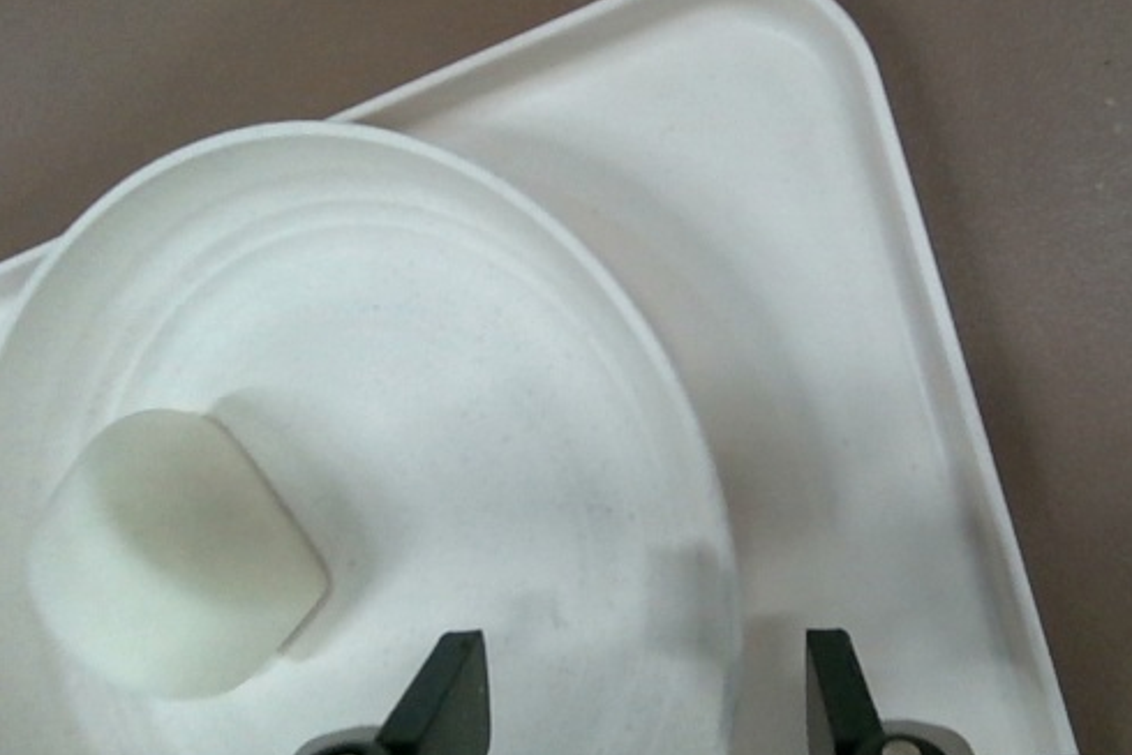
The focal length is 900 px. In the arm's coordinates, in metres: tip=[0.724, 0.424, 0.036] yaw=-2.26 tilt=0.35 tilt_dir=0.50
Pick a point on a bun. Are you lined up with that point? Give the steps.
Bun: at (179, 552)
Spot straight below the gripper: (683, 635)
Error right in the picture ≈ -0.095 m
Error up in the picture ≈ 0.019 m
Picture right, in the arm's axes = (cos(yaw), sin(yaw)) = (cos(-2.26), sin(-2.26)) = (-0.636, -0.772)
Picture up, in the arm's axes = (-sin(yaw), cos(yaw)) = (0.772, -0.636)
Move = error right · picture right + error up · picture up = -0.095 · (-0.636, -0.772) + 0.019 · (0.772, -0.636) = (0.075, 0.061) m
New position = tip + move = (0.724, 0.424) + (0.075, 0.061) = (0.799, 0.485) m
Distance to move = √(0.075² + 0.061²) = 0.097 m
Lined up (within 0.02 m)? 0.097 ≥ 0.02, so no
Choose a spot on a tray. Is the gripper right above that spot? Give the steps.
Tray: at (837, 248)
Spot straight below the gripper: (683, 635)
Error right in the picture ≈ 0.033 m
Error up in the picture ≈ 0.079 m
Picture right, in the arm's axes = (cos(yaw), sin(yaw)) = (cos(-2.26), sin(-2.26)) = (-0.636, -0.772)
Picture up, in the arm's axes = (-sin(yaw), cos(yaw)) = (0.772, -0.636)
Move = error right · picture right + error up · picture up = 0.033 · (-0.636, -0.772) + 0.079 · (0.772, -0.636) = (0.040, -0.076) m
New position = tip + move = (0.724, 0.424) + (0.040, -0.076) = (0.764, 0.348) m
Distance to move = √(0.040² + (-0.076)²) = 0.086 m
Lined up (within 0.02 m)? 0.086 ≥ 0.02, so no
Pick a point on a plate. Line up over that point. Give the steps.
Plate: at (419, 319)
Spot straight below the gripper: (683, 635)
Error right in the picture ≈ -0.059 m
Error up in the picture ≈ 0.067 m
Picture right, in the arm's axes = (cos(yaw), sin(yaw)) = (cos(-2.26), sin(-2.26)) = (-0.636, -0.772)
Picture up, in the arm's axes = (-sin(yaw), cos(yaw)) = (0.772, -0.636)
Move = error right · picture right + error up · picture up = -0.059 · (-0.636, -0.772) + 0.067 · (0.772, -0.636) = (0.089, 0.003) m
New position = tip + move = (0.724, 0.424) + (0.089, 0.003) = (0.813, 0.427) m
Distance to move = √(0.089² + 0.003²) = 0.089 m
Lined up before moving (within 0.02 m)? 0.089 ≥ 0.02, so no
